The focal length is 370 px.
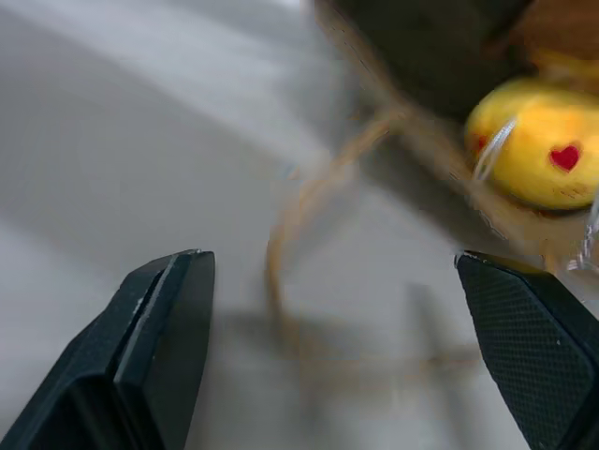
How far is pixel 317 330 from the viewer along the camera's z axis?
10.5 cm

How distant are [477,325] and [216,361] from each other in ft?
0.214

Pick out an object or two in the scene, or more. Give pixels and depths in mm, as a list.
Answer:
- yellow egg-shaped plush (533, 154): 143 mm

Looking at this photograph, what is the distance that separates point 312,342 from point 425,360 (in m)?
0.036

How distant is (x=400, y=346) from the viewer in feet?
0.364

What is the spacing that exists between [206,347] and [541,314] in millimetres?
67

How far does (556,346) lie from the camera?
63 millimetres

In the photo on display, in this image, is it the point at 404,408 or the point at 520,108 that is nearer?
the point at 404,408

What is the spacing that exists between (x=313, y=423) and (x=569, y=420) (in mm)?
54

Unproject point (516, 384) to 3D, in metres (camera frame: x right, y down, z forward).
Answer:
(0.045, 0.032, 0.074)

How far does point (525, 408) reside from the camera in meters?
0.071

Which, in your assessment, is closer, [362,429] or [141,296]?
[141,296]

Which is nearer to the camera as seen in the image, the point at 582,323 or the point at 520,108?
the point at 582,323

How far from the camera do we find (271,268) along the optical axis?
0.364ft

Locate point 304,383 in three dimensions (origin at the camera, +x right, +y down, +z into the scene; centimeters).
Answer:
(0.3, 4.1, 9.6)

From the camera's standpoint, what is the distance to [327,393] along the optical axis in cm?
9.7

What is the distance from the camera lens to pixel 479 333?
0.090 m

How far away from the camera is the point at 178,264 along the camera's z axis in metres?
0.078
